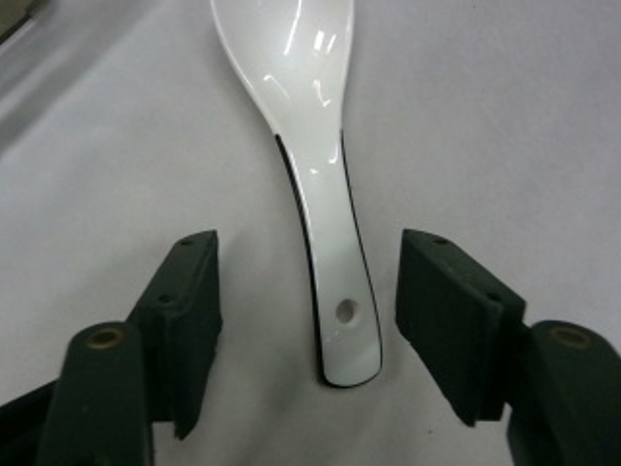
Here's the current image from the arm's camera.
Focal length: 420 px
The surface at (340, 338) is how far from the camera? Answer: 111 millimetres.
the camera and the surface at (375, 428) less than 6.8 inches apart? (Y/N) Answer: Y.
